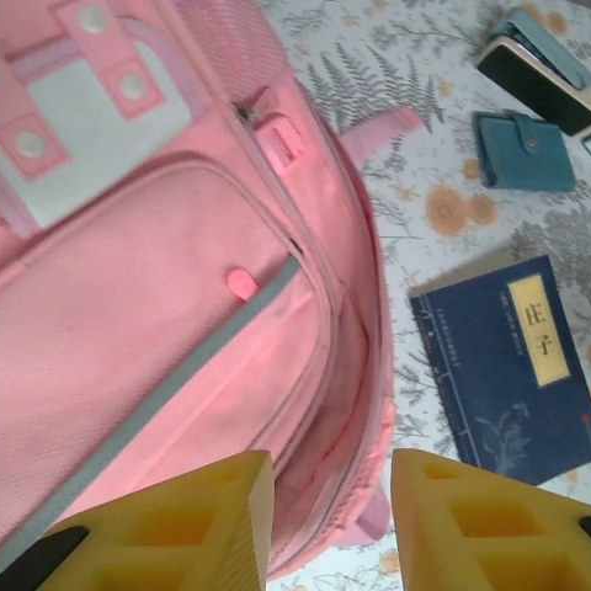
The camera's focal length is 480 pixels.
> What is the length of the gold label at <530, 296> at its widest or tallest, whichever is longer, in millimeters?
93 millimeters
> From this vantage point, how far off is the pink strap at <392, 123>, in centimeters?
41.7 centimeters
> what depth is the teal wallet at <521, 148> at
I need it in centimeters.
45.4 centimeters
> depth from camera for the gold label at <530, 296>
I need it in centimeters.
41.4 centimeters
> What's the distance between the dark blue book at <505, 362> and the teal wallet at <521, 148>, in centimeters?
20.6 centimeters
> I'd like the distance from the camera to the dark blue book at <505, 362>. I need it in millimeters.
404 millimeters
